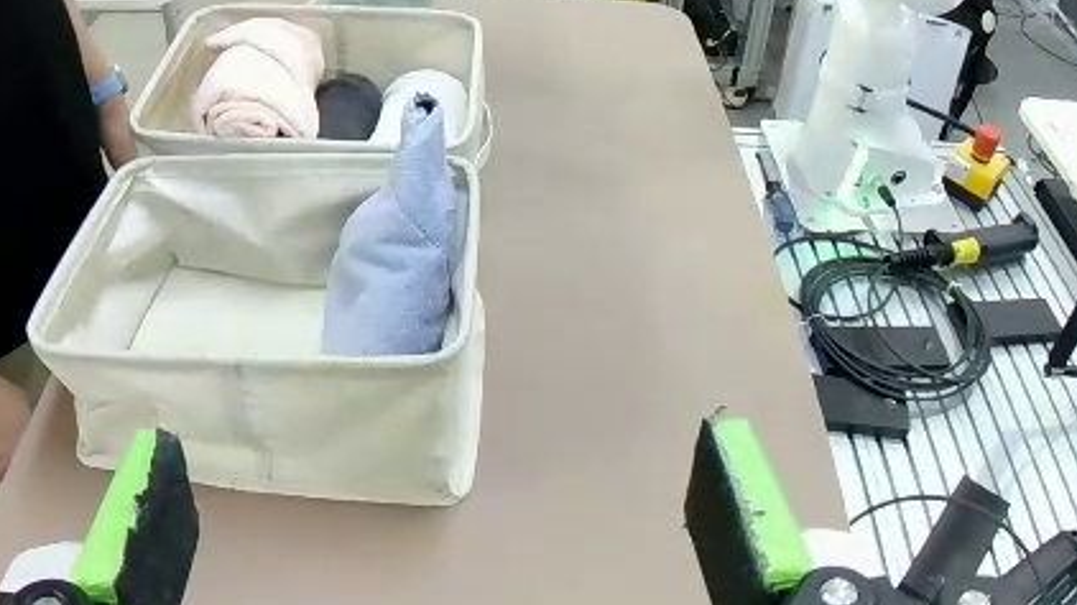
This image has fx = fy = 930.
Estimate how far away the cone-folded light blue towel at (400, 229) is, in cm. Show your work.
Actual size ≈ 7.5 cm
Endpoints: (348, 221), (454, 238)
Apparent size = sqrt((454 - 348)^2 + (238 - 221)^2) = 107 px
Distance from the camera = focal length * actual size / apparent size = 930 * 7.5 / 107 = 65.2 cm
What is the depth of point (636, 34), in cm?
114.1
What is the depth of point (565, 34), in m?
1.139
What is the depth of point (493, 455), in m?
0.628
